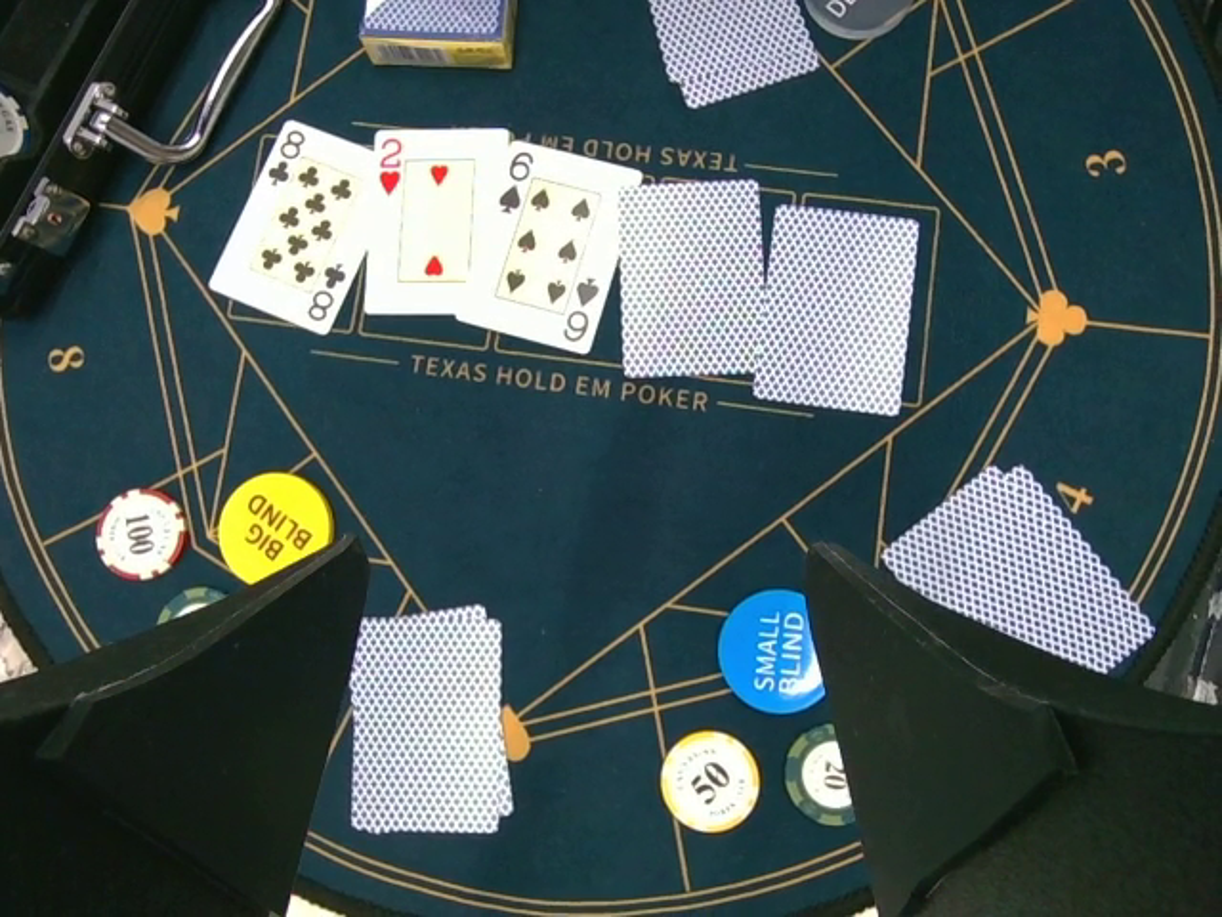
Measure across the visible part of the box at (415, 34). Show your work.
Physical span ≈ 6.8 cm
Edge pixels: (359, 34), (512, 34)
Span in the image = 512 - 359 = 153 px
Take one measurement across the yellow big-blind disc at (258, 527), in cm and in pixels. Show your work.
Physical span ≈ 5.1 cm
Edge pixels: (220, 547), (323, 495)
Span in the image = sqrt((323 - 220)^2 + (547 - 495)^2) = 115 px
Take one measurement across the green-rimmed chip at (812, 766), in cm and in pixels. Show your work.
Physical span ≈ 3.7 cm
Edge pixels: (804, 734), (827, 825)
Span in the image = sqrt((827 - 804)^2 + (825 - 734)^2) = 94 px
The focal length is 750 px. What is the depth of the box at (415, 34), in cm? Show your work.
Depth = focal length * physical span / span in the image = 750 * 6.8 / 153 = 33.3 cm
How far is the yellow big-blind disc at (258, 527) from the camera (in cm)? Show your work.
Depth = focal length * physical span / span in the image = 750 * 5.1 / 115 = 33.3 cm
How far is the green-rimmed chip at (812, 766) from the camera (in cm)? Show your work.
Depth = focal length * physical span / span in the image = 750 * 3.7 / 94 = 29.5 cm
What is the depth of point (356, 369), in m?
0.33
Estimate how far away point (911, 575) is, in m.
0.31
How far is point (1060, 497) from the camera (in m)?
0.31
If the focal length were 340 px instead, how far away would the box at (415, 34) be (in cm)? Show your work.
Depth = focal length * physical span / span in the image = 340 * 6.8 / 153 = 15.1 cm
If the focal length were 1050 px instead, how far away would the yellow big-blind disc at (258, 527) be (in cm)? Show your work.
Depth = focal length * physical span / span in the image = 1050 * 5.1 / 115 = 46.6 cm
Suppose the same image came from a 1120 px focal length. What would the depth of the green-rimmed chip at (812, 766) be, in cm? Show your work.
Depth = focal length * physical span / span in the image = 1120 * 3.7 / 94 = 44.1 cm
